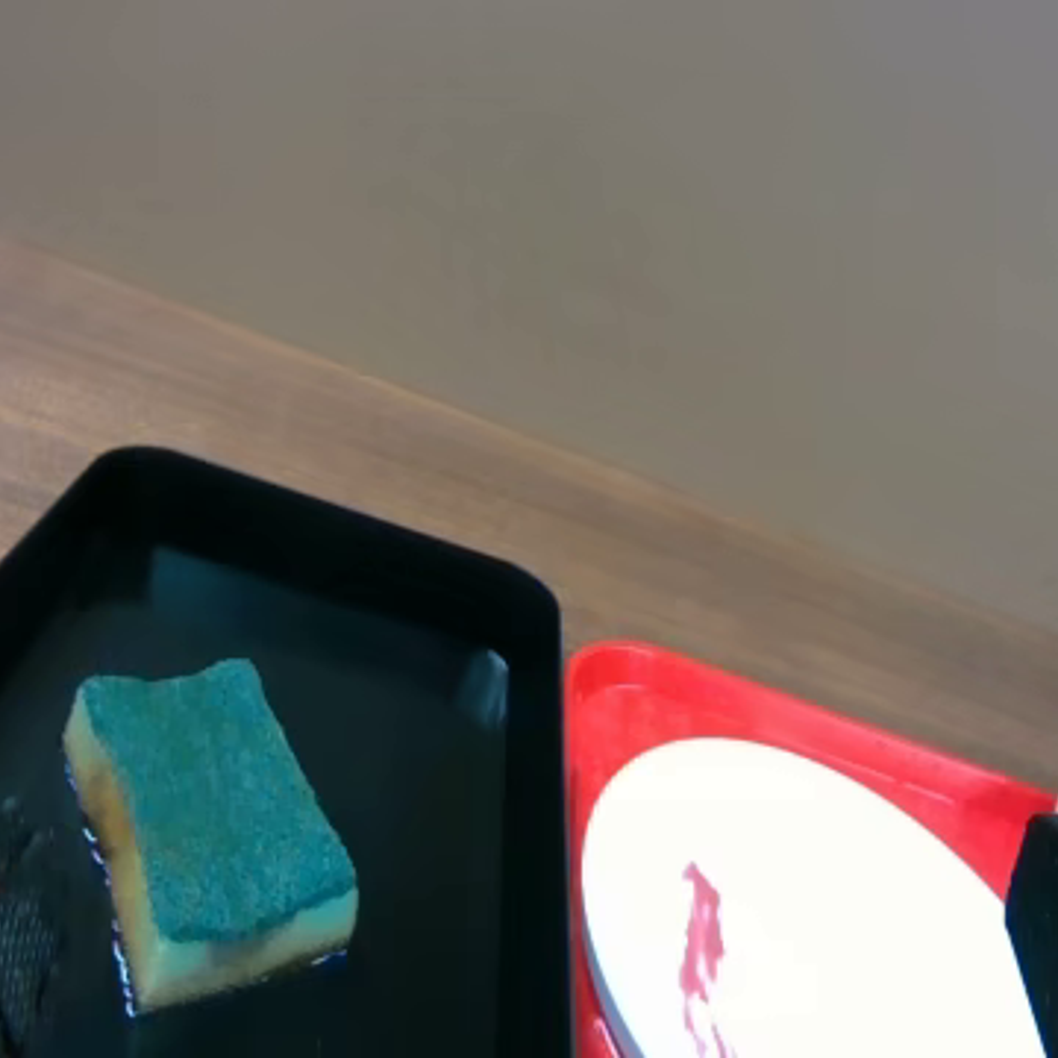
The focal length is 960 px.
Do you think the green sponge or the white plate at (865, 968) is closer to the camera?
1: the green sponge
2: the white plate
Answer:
1: the green sponge
